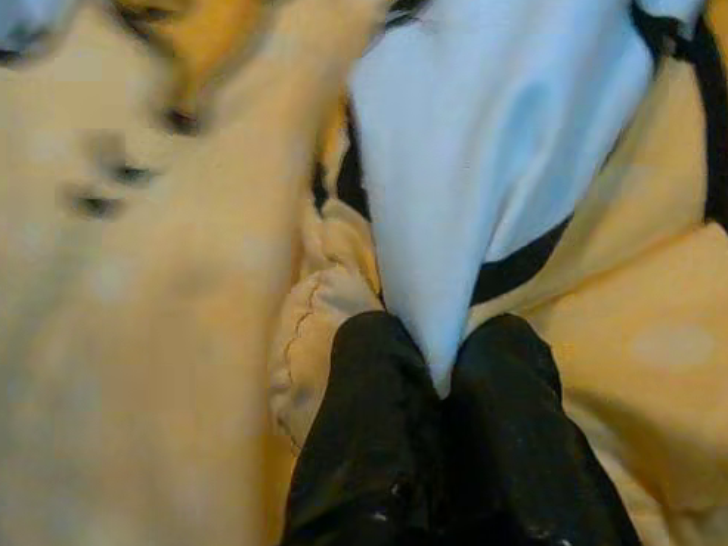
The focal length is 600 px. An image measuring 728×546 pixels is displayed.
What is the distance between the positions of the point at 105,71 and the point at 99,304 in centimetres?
7.6

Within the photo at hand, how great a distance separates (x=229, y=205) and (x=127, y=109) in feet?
0.160

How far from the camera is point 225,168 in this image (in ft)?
0.501

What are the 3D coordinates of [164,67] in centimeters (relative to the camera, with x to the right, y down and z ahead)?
(-5.8, -6.0, 17.7)

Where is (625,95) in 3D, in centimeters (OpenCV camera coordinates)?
(4.3, -2.9, 9.8)

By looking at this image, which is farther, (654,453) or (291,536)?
(654,453)

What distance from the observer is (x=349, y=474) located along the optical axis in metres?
0.060

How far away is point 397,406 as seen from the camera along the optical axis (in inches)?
2.70

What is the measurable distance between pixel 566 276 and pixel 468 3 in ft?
0.160

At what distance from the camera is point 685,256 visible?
0.101 metres

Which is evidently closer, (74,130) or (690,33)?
(690,33)

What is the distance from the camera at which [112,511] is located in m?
0.129

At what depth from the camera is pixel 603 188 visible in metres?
0.102

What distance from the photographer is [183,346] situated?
0.450 feet

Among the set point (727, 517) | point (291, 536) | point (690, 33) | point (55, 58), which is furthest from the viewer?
point (55, 58)

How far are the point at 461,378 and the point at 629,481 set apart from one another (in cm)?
3.8

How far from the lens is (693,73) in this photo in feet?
0.358

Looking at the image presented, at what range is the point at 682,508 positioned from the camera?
8.7cm

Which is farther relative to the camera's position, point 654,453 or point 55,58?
point 55,58

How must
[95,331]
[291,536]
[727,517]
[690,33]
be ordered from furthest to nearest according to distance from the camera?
1. [95,331]
2. [690,33]
3. [727,517]
4. [291,536]

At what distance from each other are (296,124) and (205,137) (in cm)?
2.4

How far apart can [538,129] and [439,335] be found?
0.036 m

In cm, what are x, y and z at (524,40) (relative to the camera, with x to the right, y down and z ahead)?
(2.5, -3.6, 9.3)
